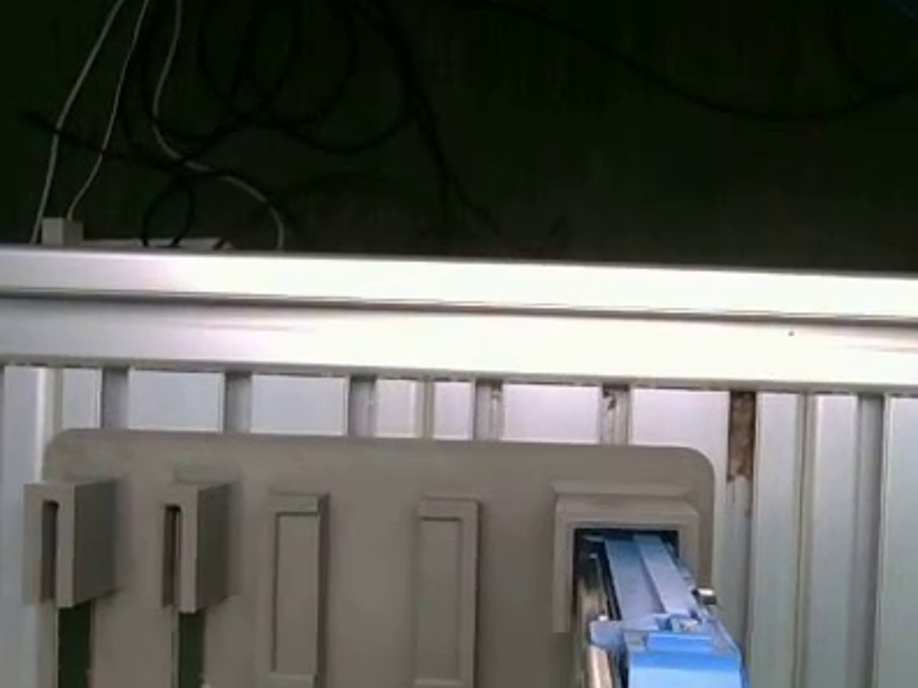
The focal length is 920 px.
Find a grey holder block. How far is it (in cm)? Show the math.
Position in the image: (448, 547)
Endpoints: (415, 598), (475, 599)
Size in the image = √((475 − 415)² + (599 − 598)²) = 60 px
Real size ≈ 1.8 cm
Depth = focal length × real size ÷ size in the image = 920 × 1.8 ÷ 60 = 27.6 cm
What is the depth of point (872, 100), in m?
1.118
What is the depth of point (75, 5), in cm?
114.9
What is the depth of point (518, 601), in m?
0.279
